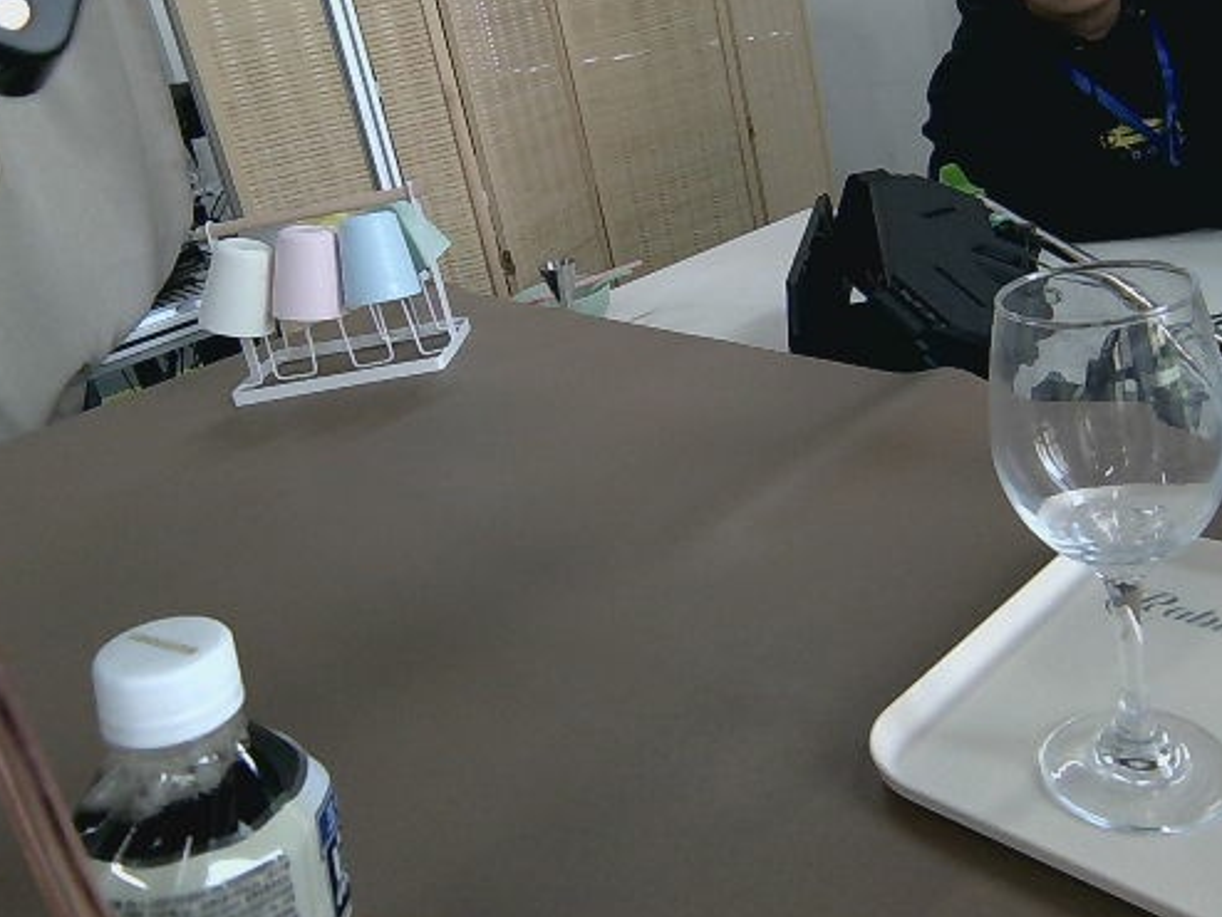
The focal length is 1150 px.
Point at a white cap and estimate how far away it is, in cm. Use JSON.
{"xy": [167, 677], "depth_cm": 24.7}
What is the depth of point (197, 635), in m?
0.259
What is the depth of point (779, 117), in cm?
257.4
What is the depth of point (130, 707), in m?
0.246
